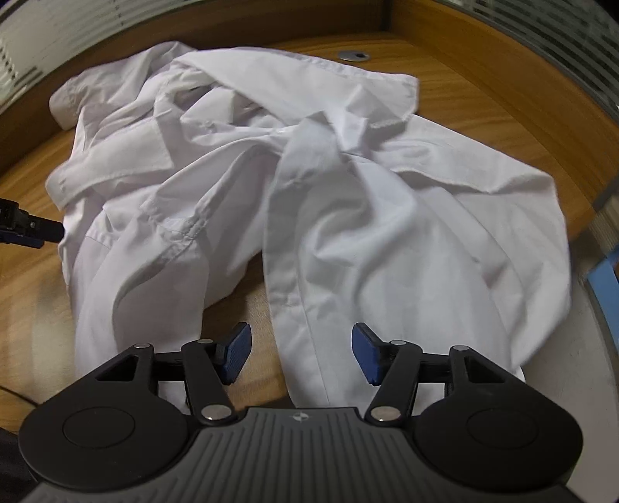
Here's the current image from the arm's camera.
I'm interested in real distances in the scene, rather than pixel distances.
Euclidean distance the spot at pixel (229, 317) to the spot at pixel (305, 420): 0.156 metres.
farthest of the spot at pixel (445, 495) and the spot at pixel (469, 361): The spot at pixel (469, 361).
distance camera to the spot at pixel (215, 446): 0.044 metres.
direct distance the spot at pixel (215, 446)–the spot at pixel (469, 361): 0.076 metres.
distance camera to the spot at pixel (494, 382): 0.066 metres.
